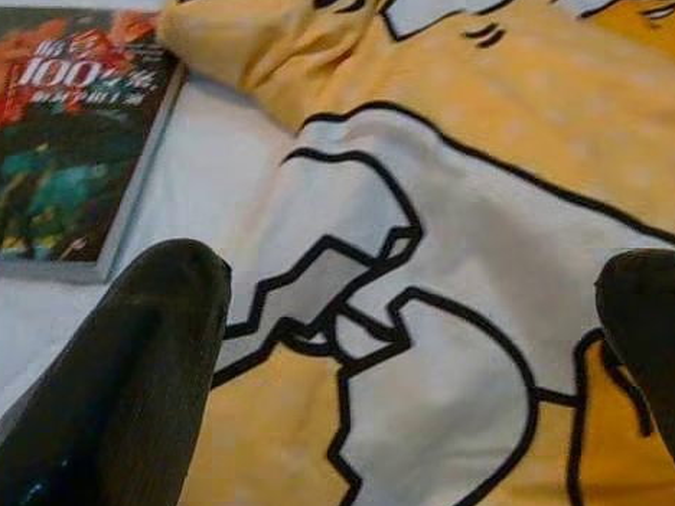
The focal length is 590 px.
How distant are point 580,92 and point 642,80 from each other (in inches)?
1.47

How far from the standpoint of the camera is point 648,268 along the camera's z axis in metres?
0.087

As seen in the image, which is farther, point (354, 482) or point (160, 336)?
point (354, 482)

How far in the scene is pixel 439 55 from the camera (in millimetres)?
304

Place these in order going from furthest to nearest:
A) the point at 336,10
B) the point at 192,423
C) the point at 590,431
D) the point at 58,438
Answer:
the point at 336,10, the point at 590,431, the point at 192,423, the point at 58,438

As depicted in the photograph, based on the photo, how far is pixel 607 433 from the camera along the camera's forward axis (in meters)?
0.250

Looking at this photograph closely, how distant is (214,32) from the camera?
31.7 centimetres

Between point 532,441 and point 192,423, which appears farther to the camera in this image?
point 532,441

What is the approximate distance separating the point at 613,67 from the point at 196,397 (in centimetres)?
28.9

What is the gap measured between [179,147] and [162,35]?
0.071 meters

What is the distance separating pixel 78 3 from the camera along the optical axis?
415 mm

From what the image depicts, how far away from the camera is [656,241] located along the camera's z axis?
0.238 meters

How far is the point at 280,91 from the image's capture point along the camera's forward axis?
31.8 centimetres

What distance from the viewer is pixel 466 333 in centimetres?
26.0

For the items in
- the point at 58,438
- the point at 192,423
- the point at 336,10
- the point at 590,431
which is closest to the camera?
the point at 58,438

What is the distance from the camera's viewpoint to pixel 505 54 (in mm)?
301

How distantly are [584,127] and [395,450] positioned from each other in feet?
0.566

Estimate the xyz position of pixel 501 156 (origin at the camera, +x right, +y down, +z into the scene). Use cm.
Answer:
(7.5, -4.4, 26.6)

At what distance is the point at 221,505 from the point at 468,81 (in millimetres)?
225

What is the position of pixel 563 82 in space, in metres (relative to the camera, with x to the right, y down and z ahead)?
(0.114, -0.086, 0.287)

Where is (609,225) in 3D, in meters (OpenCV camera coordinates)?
(0.116, -0.011, 0.244)

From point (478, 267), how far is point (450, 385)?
0.175 feet
